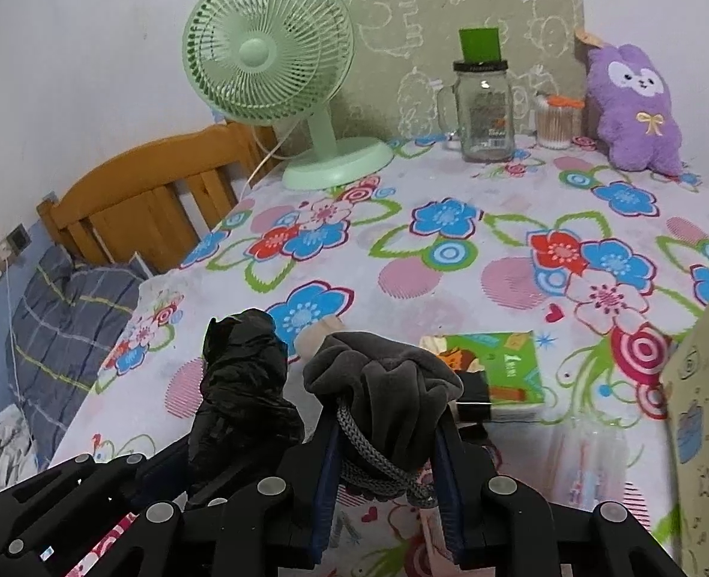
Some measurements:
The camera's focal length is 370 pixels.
**Question:** Find the depth of the purple plush toy at (634, 103).
[a] 86.7 cm
[b] 34.6 cm
[c] 54.8 cm
**Answer:** [b] 34.6 cm

**Question:** I'd like the distance from the camera to the green tissue pack at (491, 366).
[a] 9.2 cm
[b] 4.5 cm
[c] 18.9 cm
**Answer:** [c] 18.9 cm

**Question:** Depth reading at the grey drawstring pouch at (382, 379)?
[a] 17.0 cm
[b] 10.4 cm
**Answer:** [b] 10.4 cm

**Question:** Let me know the depth of point (111, 130).
[a] 203.2 cm
[b] 41.5 cm
[c] 119.7 cm
[d] 70.5 cm
**Answer:** [d] 70.5 cm

**Question:** Distance of point (554, 117) from the lens?
[a] 22.4 cm
[b] 5.9 cm
[c] 11.5 cm
[d] 43.8 cm
**Answer:** [d] 43.8 cm

**Question:** Find the depth of the green fan at (274, 55).
[a] 73.4 cm
[b] 318.2 cm
[c] 35.2 cm
[d] 152.8 cm
**Answer:** [c] 35.2 cm

**Question:** How much distance separates the camera from point (203, 50)?
[a] 57.8 cm
[b] 36.0 cm
**Answer:** [b] 36.0 cm

